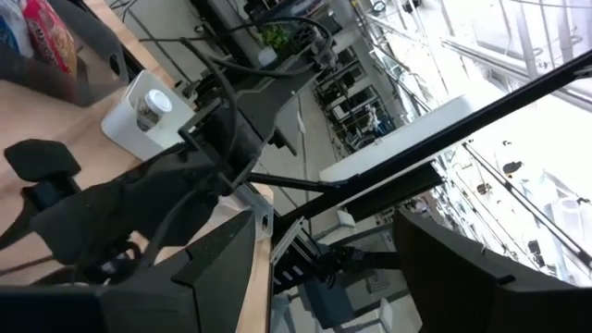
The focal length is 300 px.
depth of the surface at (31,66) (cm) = 40
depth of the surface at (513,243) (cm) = 372
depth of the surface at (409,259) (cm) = 9
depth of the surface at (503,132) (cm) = 404
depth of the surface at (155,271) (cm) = 6
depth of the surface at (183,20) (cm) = 328
